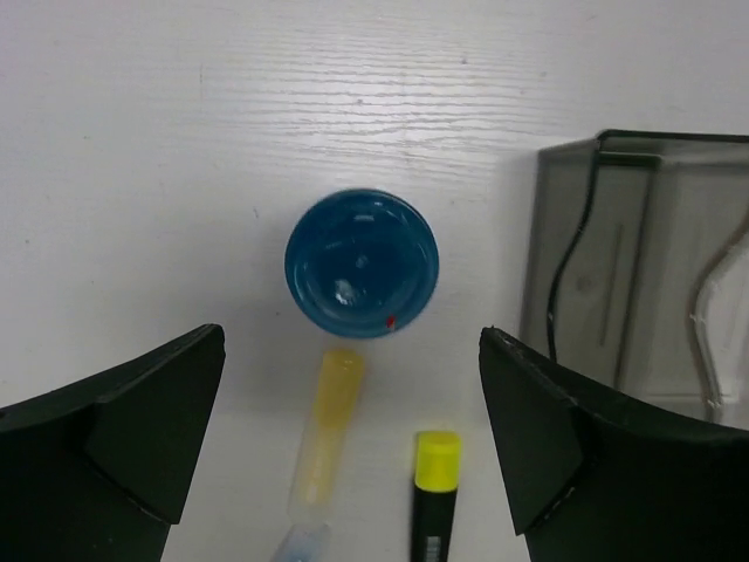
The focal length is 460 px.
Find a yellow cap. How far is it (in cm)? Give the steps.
Position in the image: (438, 447)
Opposite edges: (435, 492), (439, 431)
Apparent span = sqrt((439 - 435)**2 + (492 - 431)**2) = 61 px
Actual span ~ 3.7 cm
Depth = focal length * actual span / apparent span = 460 * 3.7 / 61 = 27.9 cm
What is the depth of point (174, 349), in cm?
11.9
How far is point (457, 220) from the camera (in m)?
0.259
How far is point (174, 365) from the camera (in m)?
0.115
